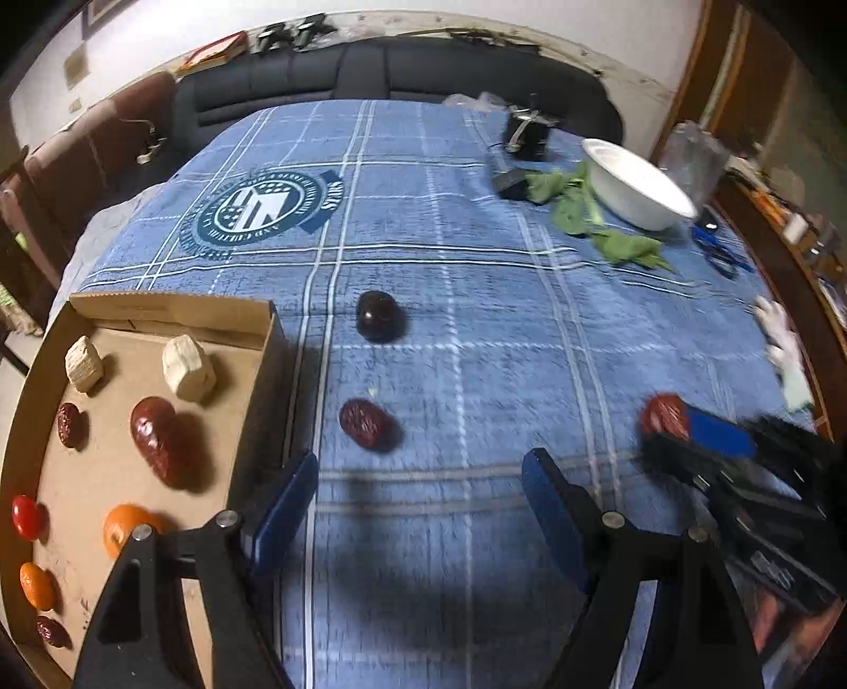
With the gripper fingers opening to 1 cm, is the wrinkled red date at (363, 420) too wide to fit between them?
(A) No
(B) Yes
(B)
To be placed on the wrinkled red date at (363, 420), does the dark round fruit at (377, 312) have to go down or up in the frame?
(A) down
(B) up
(A)
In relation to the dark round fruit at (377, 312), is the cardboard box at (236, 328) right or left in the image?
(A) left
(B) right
(A)
